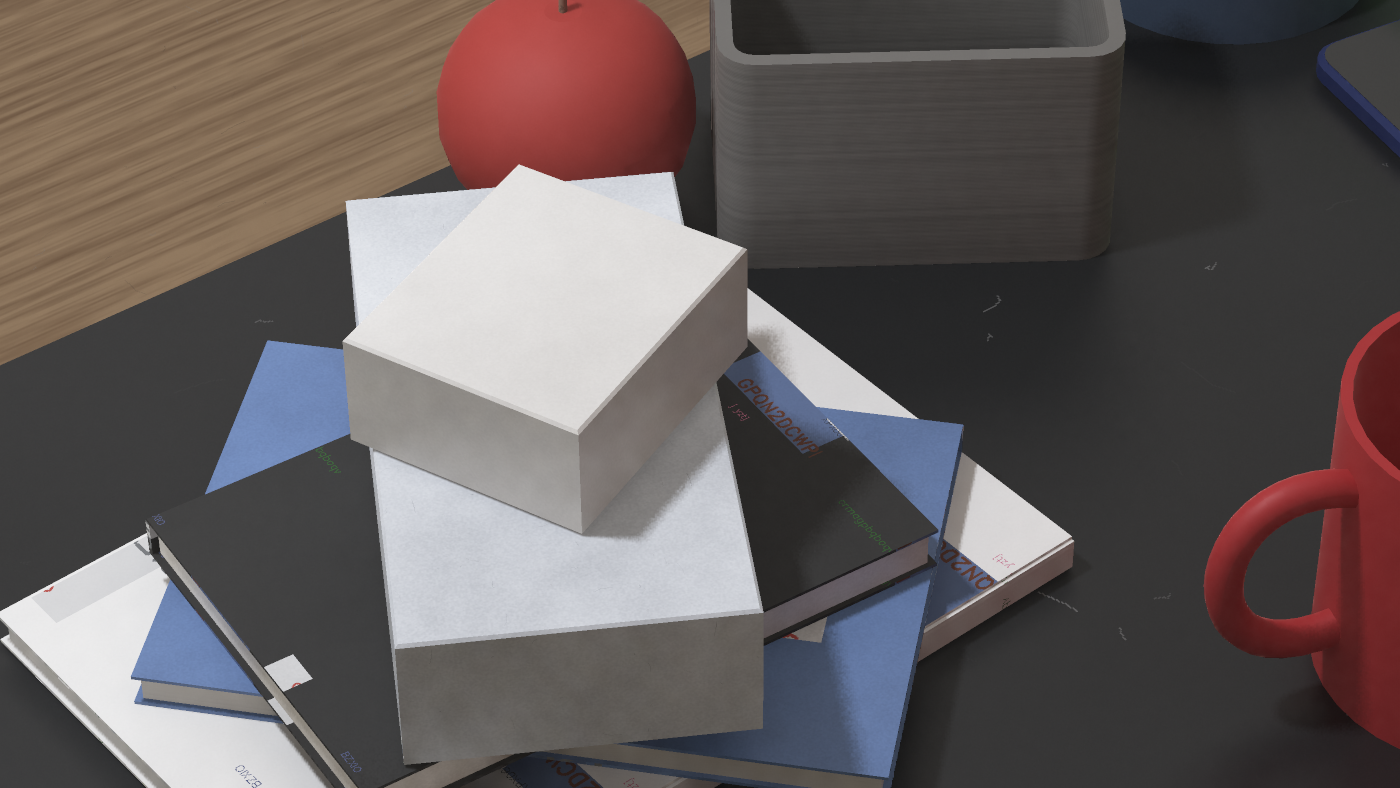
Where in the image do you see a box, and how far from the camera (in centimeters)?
(547, 346), 101.5 centimeters

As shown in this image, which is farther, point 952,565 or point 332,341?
point 332,341

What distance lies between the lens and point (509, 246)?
1044mm

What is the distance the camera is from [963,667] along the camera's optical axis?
1087 millimetres

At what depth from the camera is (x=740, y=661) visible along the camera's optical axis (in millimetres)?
1005

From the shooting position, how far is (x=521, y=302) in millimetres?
1028

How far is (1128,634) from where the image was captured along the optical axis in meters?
1.095

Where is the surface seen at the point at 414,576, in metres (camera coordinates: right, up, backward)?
(-0.069, -0.044, -1.004)

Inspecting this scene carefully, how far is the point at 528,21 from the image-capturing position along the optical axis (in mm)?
1184

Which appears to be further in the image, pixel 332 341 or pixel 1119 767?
pixel 332 341

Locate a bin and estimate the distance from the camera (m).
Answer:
[915,129], 1.176 m

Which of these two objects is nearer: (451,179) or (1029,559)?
(1029,559)

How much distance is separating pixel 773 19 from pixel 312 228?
153mm

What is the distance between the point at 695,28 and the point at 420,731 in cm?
183.2

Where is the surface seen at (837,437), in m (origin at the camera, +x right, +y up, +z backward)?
(0.037, -0.012, -1.103)

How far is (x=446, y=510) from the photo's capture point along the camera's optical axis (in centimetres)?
102.2

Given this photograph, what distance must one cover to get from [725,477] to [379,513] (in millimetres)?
86

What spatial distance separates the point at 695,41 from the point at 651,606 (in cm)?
182.4

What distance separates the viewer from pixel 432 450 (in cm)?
102.5
